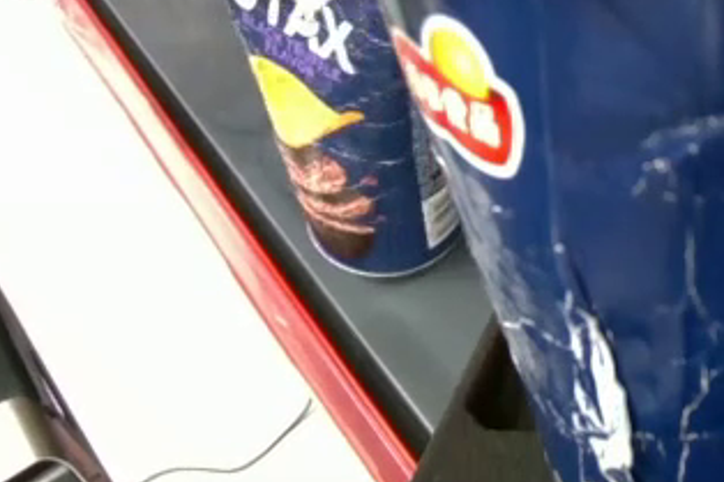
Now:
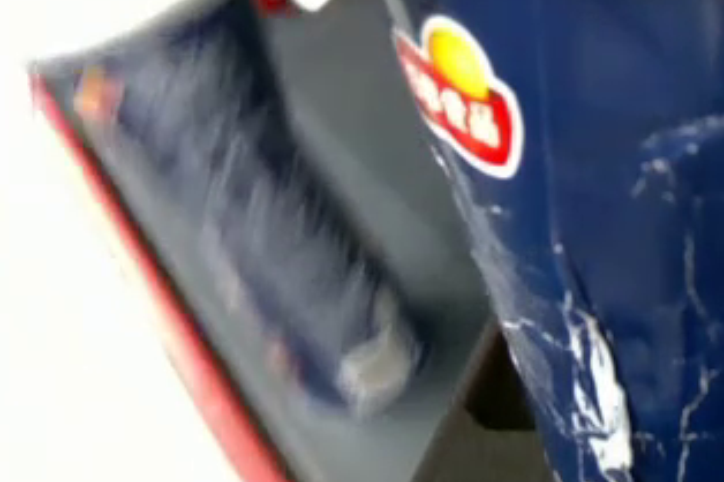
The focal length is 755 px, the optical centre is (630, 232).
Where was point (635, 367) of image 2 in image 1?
on the gripper
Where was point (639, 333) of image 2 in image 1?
on the gripper
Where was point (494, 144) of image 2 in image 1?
on the gripper
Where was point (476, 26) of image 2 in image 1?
on the gripper
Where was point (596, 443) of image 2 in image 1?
on the gripper
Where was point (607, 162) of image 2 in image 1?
on the gripper
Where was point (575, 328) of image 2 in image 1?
on the gripper
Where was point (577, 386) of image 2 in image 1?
on the gripper
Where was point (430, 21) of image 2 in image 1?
on the gripper
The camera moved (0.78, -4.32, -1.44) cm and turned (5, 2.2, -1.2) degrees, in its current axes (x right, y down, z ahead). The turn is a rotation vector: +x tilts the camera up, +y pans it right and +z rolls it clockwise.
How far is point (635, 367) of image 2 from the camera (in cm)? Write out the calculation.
In image 1: it moves with the camera, so can't triangulate
Depth by eye: about 6.0 cm
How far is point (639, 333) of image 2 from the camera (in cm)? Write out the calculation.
In image 1: it moves with the camera, so can't triangulate
Depth by eye: about 5.7 cm
